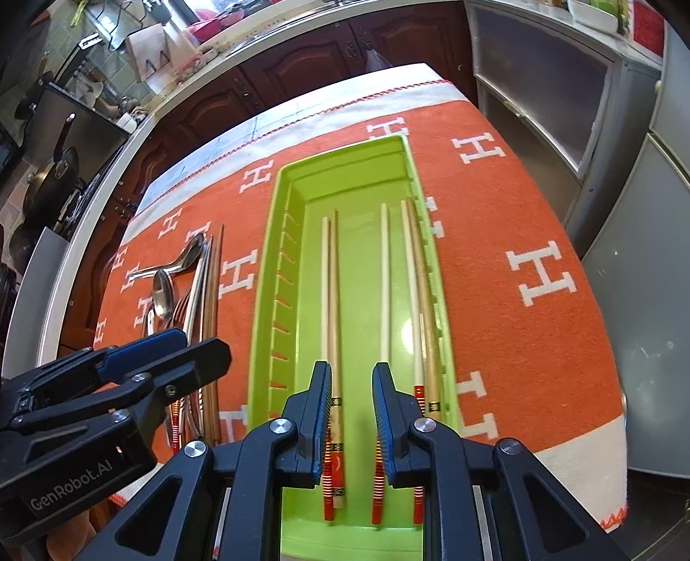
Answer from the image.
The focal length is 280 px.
What depth would a depth sensor at the camera report for point (170, 188) in metres? Just the number. 0.452
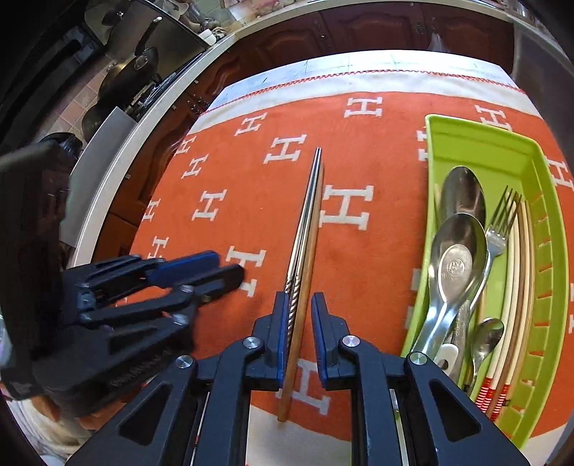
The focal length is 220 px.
What depth would a depth sensor at the camera report for point (431, 84) in metres? Just the number. 0.202
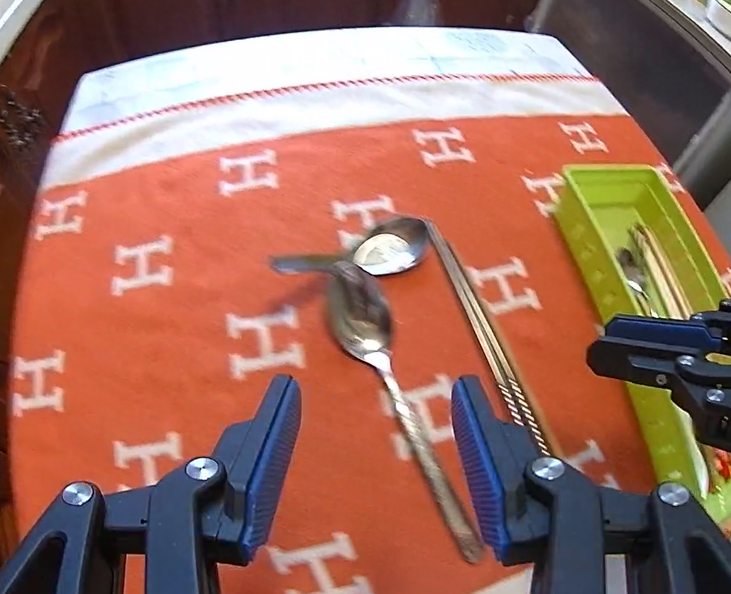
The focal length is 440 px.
What depth would a depth sensor at the camera report for point (31, 390) in metres? Just the number. 0.241
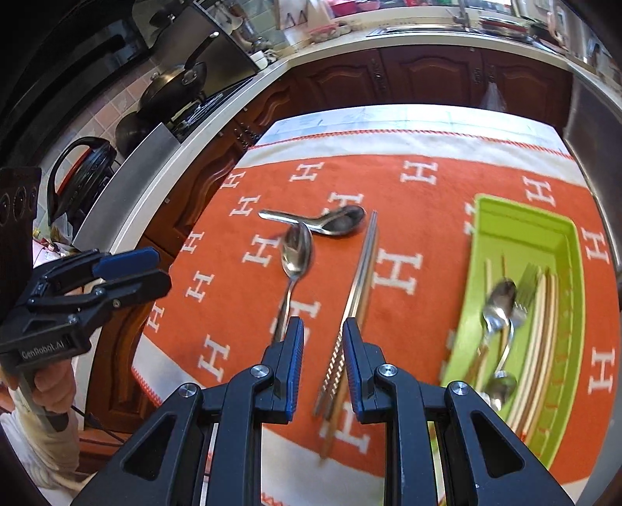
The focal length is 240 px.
What depth would a depth sensor at the camera report for point (173, 385) in metres? Just the number. 0.253
